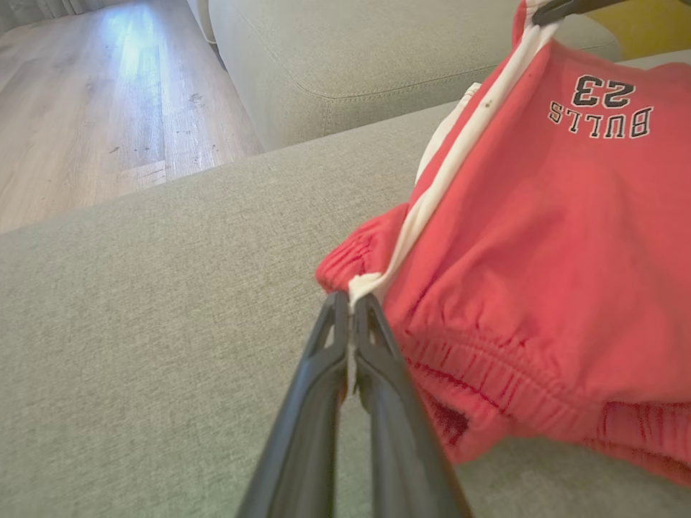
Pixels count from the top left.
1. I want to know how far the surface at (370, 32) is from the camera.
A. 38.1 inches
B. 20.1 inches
B
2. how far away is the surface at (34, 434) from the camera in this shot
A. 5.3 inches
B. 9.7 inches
A
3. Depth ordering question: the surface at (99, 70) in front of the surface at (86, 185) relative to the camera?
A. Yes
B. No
B
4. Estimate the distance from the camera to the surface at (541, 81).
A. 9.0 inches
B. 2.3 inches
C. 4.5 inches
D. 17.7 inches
A
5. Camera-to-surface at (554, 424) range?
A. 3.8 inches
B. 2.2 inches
A
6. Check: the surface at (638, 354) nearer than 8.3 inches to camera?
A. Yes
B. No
A
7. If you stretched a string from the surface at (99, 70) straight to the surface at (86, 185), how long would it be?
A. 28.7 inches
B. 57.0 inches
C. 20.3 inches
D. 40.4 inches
D
